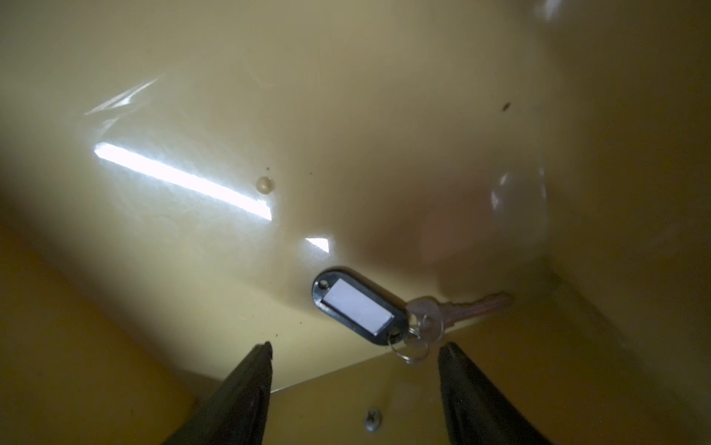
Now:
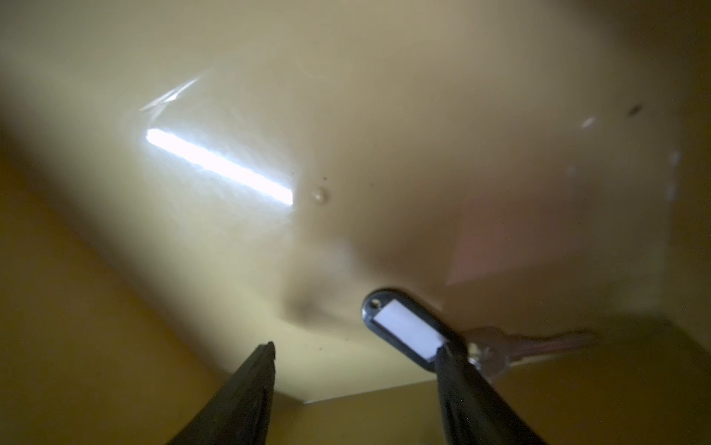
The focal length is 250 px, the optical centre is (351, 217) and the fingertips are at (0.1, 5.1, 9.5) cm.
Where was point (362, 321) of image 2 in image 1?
[313, 303]
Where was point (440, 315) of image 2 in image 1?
[381, 290]
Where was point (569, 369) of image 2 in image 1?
[490, 327]
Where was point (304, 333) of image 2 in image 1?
[259, 320]
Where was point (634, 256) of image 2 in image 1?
[527, 226]
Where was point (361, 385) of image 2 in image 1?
[319, 368]
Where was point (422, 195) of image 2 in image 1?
[356, 180]
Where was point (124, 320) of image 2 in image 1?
[65, 320]
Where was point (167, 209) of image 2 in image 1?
[115, 205]
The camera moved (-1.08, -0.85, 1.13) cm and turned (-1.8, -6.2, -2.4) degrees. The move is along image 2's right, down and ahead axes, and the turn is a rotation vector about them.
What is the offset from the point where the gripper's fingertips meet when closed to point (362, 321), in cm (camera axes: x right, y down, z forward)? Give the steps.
Match in image 1: (313, 303)
Lens distortion: small
Without the rotation = (313, 303) rotated by (1.8, 6.2, 2.4) degrees = (337, 292)
Shift in y = 292 - 321 = -29 px
Pixels from centre = 292 - 217 = 75 px
Depth = (focal length * move down - pixels from centre * move ahead) / shift = (250 * (-0.85) - 75 * 1.13) / (-29) = (-212.5 - 84.75) / (-29) = -297.25 / (-29) = 10.2 cm
Right of the camera: about 0.4 cm
Down from the camera: about 4.0 cm
Offset = (right, down, depth) - fingertips = (0.4, 4.0, 10.2) - (0.1, 5.1, 9.5) = (0.3, -1.1, 0.7) cm
Would the fingertips close on that exact spot? maybe
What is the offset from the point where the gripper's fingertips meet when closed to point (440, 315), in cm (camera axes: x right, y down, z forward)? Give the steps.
Match in image 1: (381, 290)
Lens distortion: small
Without the rotation = (381, 290) rotated by (1.8, 6.2, 2.4) degrees = (406, 285)
Shift in x = 406 - 440 = -34 px
Pixels from centre = 406 - 351 = 55 px
Depth = (focal length * move right - pixels from centre * move ahead) / shift = (250 * (-1.08) - 55 * 1.13) / (-34) = (-270 - 62.15) / (-34) = -332.15 / (-34) = 9.8 cm
Right of the camera: about 3.5 cm
Down from the camera: about 3.6 cm
Offset = (right, down, depth) - fingertips = (3.5, 3.6, 9.8) - (0.1, 5.1, 9.5) = (3.4, -1.5, 0.3) cm
Would the fingertips close on that exact spot? maybe
